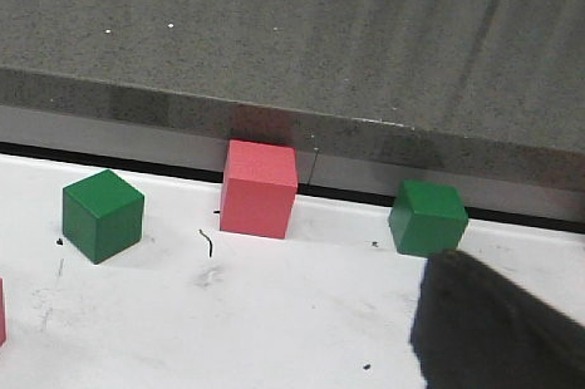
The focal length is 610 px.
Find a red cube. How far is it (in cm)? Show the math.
Position in the image: (260, 180)
Endpoints: (253, 233), (265, 145)
Size in the image = sqrt((265 - 253)^2 + (233 - 145)^2) = 89 px
Actual size ≈ 7.9 cm
Distance = focal length * actual size / size in the image = 610 * 7.9 / 89 = 54.1 cm
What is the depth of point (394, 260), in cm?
54.3
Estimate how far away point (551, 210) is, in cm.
60.2
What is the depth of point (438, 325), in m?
0.093
